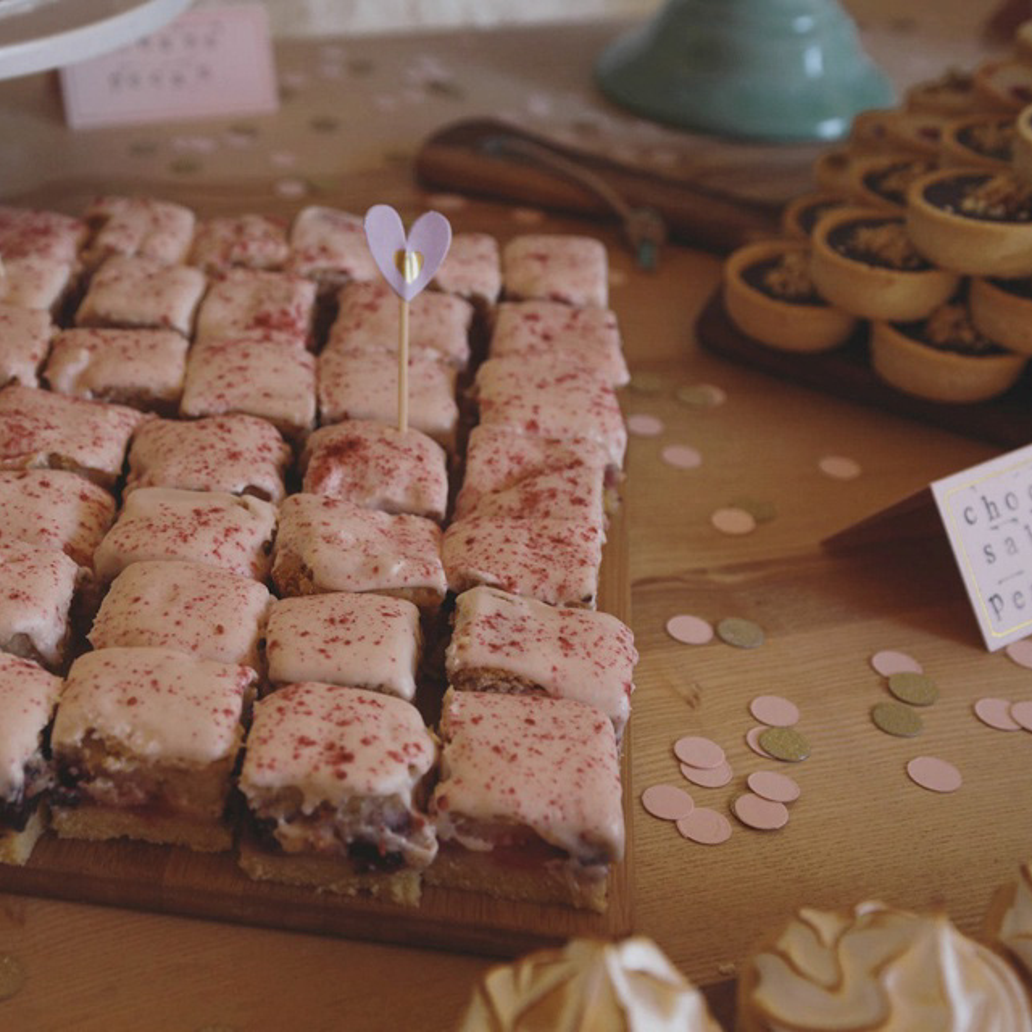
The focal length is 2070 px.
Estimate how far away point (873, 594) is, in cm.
63.8
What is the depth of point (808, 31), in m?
0.90
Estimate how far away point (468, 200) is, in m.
0.85
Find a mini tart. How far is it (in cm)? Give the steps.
Location: (939, 362)
Endpoints: (871, 345), (1015, 381)
Size in pixels = √((1015 − 871)² + (381 − 345)²) = 148 px
Physical size ≈ 4.9 cm
Distance = focal length × physical size ÷ size in pixels = 2070 × 4.9 ÷ 148 = 68.5 cm
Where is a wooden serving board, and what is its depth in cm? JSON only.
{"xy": [276, 902], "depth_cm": 51.8}
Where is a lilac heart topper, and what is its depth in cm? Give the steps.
Location: (407, 249)
Endpoints: (373, 207), (431, 278)
Size in pixels = √((431 − 373)² + (278 − 207)²) = 92 px
Physical size ≈ 2.6 cm
Distance = focal length × physical size ÷ size in pixels = 2070 × 2.6 ÷ 92 = 58.5 cm
